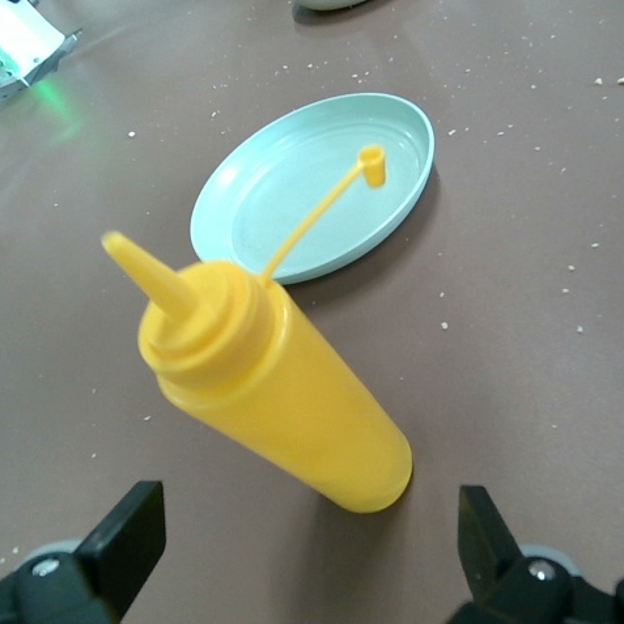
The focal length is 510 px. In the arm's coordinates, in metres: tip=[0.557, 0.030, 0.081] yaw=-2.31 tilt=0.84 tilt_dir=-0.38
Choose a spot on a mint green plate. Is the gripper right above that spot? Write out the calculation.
Mint green plate: pixel (309, 179)
Where the gripper would land: (398, 553)
Gap right in the picture ≈ -0.053 m
Gap up in the picture ≈ 0.288 m
Picture right, in the arm's axes = (cos(yaw), sin(yaw)) = (cos(-2.31), sin(-2.31)) = (-0.674, -0.739)
Picture up, in the arm's axes = (-sin(yaw), cos(yaw)) = (0.739, -0.674)
Move = gap right · picture right + gap up · picture up = -0.053 · (-0.674, -0.739) + 0.288 · (0.739, -0.674) = (0.249, -0.155) m
Target = tip + move = (0.557, 0.030) + (0.249, -0.155) = (0.806, -0.125) m
Distance to move = √(0.249² + (-0.155)²) = 0.293 m
Lined up (within 0.02 m)? 0.293 ≥ 0.02, so no
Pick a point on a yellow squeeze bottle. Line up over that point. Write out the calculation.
Yellow squeeze bottle: pixel (270, 390)
Where the gripper would land: (398, 553)
Gap right in the picture ≈ 0.004 m
Gap up in the picture ≈ 0.018 m
Picture right, in the arm's axes = (cos(yaw), sin(yaw)) = (cos(-2.31), sin(-2.31)) = (-0.674, -0.739)
Picture up, in the arm's axes = (-sin(yaw), cos(yaw)) = (0.739, -0.674)
Move = gap right · picture right + gap up · picture up = 0.004 · (-0.674, -0.739) + 0.018 · (0.739, -0.674) = (0.011, -0.015) m
Target = tip + move = (0.557, 0.030) + (0.011, -0.015) = (0.568, 0.015) m
Distance to move = √(0.011² + (-0.015)²) = 0.019 m
Lined up to begin with (within 0.02 m)? 0.019 < 0.02, so yes
